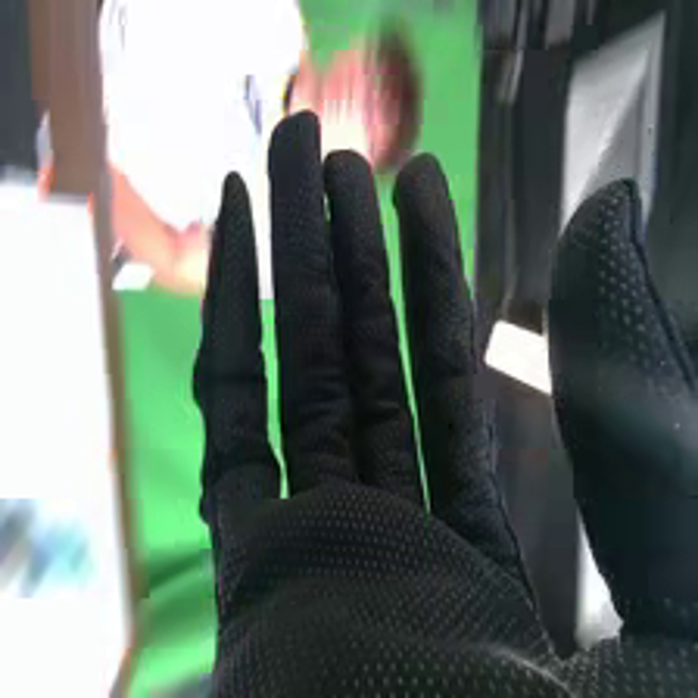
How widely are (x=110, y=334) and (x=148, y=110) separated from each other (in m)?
0.427

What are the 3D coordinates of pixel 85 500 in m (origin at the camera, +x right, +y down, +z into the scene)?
(-0.250, 0.081, 0.326)

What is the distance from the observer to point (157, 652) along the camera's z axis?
1374 mm

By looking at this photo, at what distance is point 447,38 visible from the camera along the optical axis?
54.48 inches

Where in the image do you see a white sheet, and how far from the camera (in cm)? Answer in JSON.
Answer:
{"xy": [48, 344], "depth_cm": 28.2}

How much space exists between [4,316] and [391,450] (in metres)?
0.287

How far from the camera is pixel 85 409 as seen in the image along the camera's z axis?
33.3 centimetres

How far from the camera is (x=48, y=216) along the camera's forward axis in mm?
290

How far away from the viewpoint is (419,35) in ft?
4.470

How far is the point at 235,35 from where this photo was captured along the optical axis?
770mm

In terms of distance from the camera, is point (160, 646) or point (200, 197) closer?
point (200, 197)

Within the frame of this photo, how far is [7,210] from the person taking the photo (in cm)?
24.8

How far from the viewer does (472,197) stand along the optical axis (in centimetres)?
145.2

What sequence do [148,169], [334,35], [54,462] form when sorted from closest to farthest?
1. [54,462]
2. [148,169]
3. [334,35]

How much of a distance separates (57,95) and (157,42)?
0.447m

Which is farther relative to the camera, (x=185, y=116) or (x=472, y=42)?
(x=472, y=42)

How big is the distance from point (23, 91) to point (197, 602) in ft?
4.547

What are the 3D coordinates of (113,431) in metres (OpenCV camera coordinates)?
(-0.263, 0.053, 0.384)
